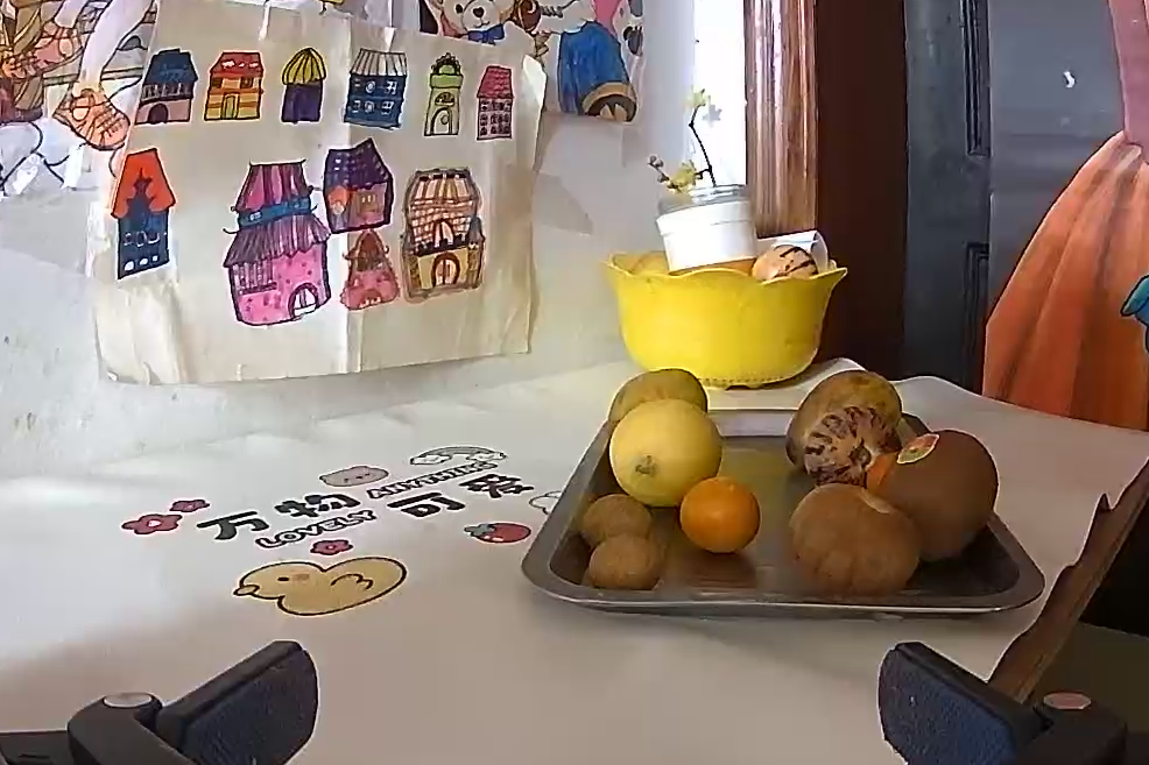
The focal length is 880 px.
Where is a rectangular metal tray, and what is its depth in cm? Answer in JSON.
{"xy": [765, 565], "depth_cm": 37.3}
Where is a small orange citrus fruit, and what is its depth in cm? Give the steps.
Location: (719, 512)
Opposite edges: (692, 488), (747, 543)
Span in pixels = √((747 - 692)² + (543 - 488)²) = 78 px
Physical span ≈ 3.5 cm
Depth = focal length · physical span / span in pixels = 880 · 3.5 / 78 = 39.5 cm
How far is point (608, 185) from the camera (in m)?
0.796
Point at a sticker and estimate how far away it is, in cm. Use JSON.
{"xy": [293, 586], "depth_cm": 34.6}
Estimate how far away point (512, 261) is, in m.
0.723
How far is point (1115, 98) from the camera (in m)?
0.763
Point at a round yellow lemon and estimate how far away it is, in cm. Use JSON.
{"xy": [668, 444], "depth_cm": 42.4}
